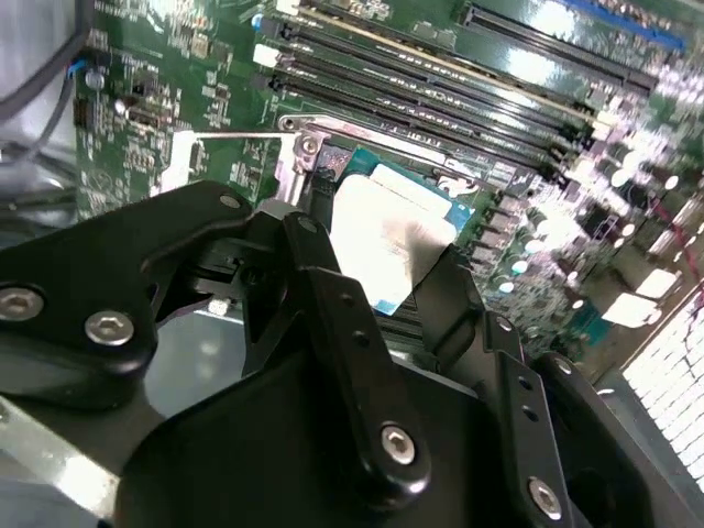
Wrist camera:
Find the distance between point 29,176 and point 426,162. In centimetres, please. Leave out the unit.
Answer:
21.3
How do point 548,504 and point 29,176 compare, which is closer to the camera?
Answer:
point 548,504
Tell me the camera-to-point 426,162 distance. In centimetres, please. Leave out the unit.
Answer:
21.3
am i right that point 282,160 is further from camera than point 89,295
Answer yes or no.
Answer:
Yes
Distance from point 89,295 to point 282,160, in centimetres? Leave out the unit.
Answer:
14.6
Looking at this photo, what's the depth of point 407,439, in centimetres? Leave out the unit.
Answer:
6.4
